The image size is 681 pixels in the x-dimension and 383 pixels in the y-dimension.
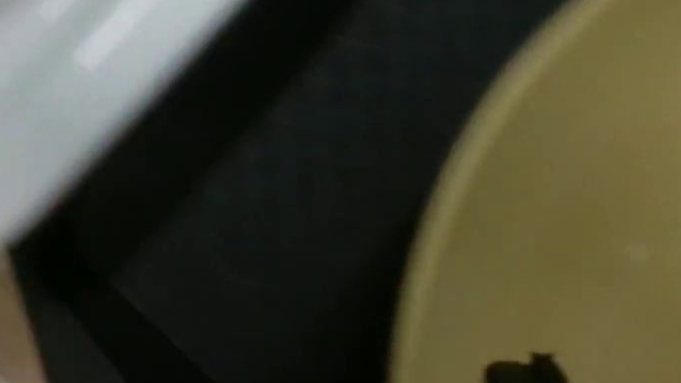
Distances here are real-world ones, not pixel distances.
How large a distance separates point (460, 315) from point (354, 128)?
81mm

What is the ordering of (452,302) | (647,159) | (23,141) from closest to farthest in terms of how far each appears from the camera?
(23,141), (452,302), (647,159)

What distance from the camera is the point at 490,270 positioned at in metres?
0.204

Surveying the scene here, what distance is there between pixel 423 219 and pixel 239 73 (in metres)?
0.067

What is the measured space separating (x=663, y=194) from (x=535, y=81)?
0.272 ft

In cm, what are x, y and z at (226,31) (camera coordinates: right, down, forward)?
(-3.2, -4.4, 25.1)

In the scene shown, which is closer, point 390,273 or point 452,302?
point 452,302

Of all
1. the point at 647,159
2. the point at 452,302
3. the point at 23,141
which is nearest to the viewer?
the point at 23,141

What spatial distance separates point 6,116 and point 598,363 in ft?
0.567

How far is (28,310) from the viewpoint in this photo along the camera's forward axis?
22.5 centimetres

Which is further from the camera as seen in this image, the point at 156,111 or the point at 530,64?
the point at 156,111

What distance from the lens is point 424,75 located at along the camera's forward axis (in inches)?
10.26

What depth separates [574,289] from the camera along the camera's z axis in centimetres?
24.2

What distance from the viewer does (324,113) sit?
10.04 inches

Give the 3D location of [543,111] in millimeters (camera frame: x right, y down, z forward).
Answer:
(43, -17, 191)

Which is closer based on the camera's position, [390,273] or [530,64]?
[530,64]

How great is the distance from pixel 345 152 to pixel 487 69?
0.162ft

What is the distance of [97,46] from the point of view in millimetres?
155

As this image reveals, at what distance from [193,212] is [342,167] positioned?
4.3 cm

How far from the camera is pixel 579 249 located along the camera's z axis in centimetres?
23.7

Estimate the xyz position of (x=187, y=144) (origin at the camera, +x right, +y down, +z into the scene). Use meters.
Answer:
(-0.042, -0.013, 0.248)

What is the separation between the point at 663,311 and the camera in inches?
10.05

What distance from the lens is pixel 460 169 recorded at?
0.175 m
